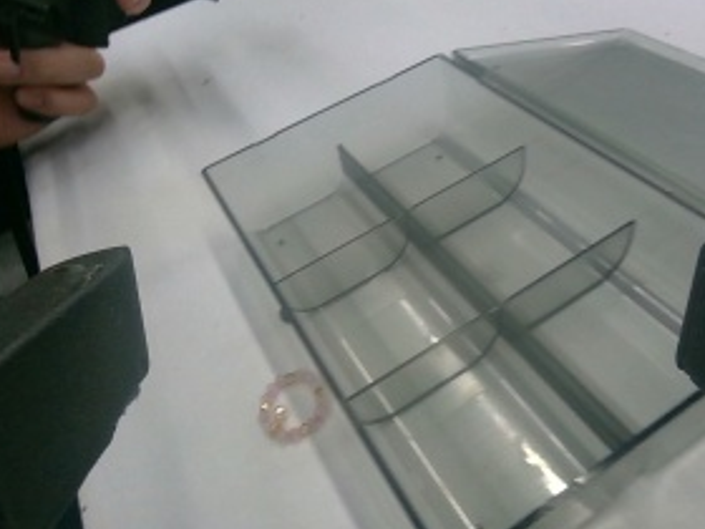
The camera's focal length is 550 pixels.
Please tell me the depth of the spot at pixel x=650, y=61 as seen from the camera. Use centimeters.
Maybe 28.5 cm.
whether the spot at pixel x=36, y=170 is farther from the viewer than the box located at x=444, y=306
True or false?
true
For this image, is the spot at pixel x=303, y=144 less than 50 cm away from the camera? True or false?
true
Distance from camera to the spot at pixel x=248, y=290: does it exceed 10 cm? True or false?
true
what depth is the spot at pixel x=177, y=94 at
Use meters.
Depth: 0.373 m.
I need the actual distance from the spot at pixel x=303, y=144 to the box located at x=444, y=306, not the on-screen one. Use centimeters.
It comes to 9.5 cm.
